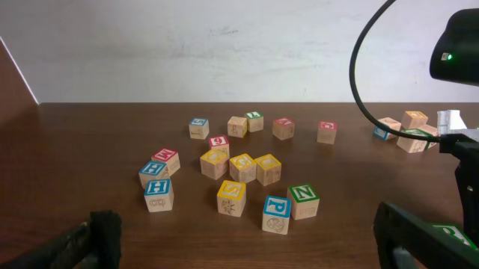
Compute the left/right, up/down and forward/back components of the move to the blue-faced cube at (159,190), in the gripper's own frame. 102 mm left; 126 mm down; 172 mm forward.
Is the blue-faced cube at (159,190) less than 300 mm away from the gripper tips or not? Yes.
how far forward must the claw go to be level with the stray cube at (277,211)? 139 mm.
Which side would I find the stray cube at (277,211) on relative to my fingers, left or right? Right.
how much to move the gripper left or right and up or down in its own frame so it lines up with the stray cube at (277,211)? 43 mm right; 129 mm down.
